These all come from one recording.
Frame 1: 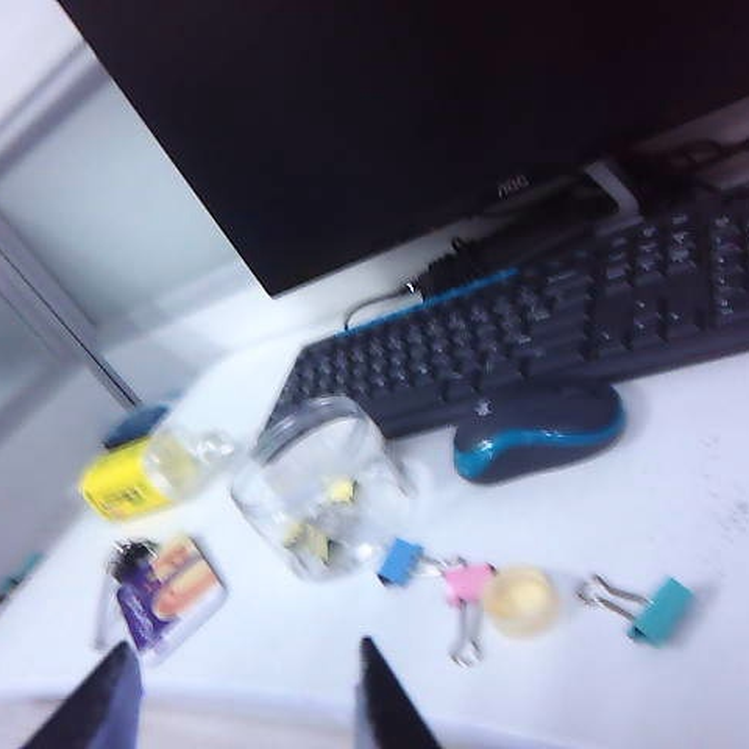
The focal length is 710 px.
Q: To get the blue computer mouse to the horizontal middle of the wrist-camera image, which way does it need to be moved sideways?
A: Left.
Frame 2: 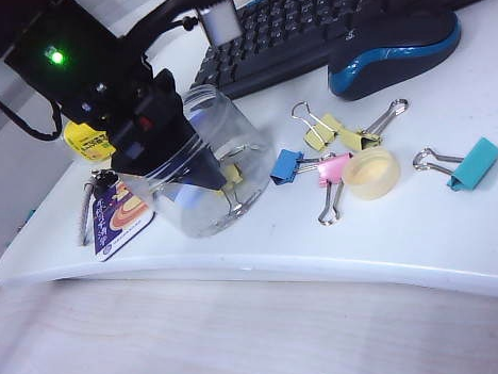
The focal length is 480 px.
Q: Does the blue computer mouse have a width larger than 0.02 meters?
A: Yes.
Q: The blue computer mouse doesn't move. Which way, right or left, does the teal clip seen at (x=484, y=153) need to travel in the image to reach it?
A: Left.
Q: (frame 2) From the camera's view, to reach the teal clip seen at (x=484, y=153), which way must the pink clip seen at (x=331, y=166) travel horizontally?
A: Right.
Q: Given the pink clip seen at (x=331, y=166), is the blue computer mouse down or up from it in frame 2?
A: Up.
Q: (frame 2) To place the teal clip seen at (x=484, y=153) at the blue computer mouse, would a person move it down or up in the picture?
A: Up.
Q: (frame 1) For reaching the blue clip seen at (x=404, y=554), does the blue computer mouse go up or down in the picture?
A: Down.
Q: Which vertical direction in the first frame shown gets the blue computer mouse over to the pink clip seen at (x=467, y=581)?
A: Down.
